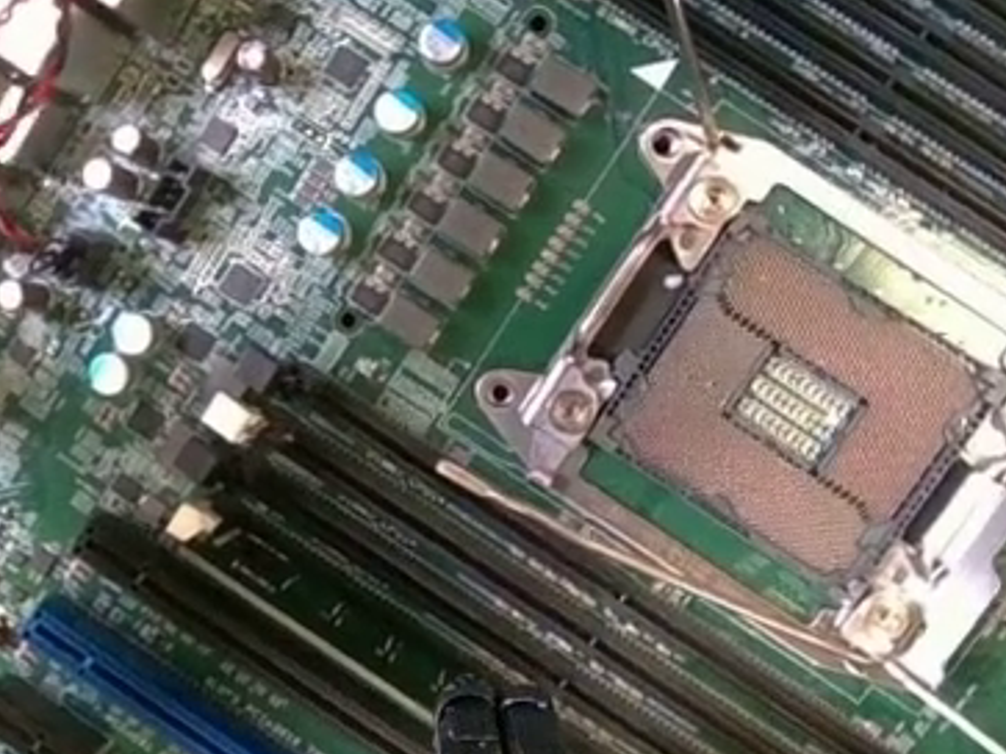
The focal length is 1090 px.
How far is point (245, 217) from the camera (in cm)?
21.3
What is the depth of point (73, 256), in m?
0.20
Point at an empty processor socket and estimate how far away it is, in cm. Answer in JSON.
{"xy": [807, 389], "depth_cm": 20.4}
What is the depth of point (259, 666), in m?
0.21
